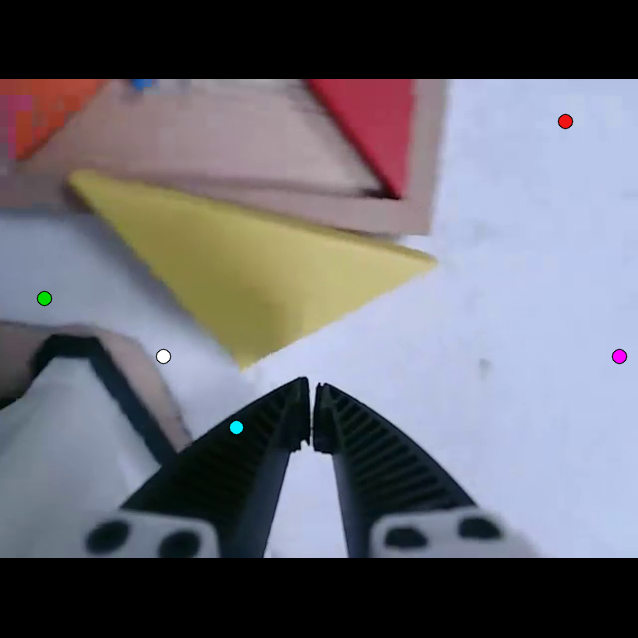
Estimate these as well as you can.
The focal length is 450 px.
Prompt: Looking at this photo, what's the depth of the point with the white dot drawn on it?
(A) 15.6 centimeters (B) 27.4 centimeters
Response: (A)

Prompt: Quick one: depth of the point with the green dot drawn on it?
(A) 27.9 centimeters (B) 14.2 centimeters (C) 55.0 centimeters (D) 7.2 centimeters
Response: (B)

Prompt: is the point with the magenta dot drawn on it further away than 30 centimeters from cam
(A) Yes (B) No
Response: (B)

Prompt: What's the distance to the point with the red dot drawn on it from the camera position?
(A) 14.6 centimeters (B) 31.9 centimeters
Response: (A)

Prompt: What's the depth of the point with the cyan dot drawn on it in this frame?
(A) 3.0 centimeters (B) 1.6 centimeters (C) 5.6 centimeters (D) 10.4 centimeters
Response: (D)

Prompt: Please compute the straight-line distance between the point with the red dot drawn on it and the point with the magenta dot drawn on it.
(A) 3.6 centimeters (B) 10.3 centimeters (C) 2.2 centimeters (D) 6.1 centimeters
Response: (B)

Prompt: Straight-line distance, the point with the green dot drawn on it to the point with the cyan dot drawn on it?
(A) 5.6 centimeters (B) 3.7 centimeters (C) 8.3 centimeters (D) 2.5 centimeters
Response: (C)

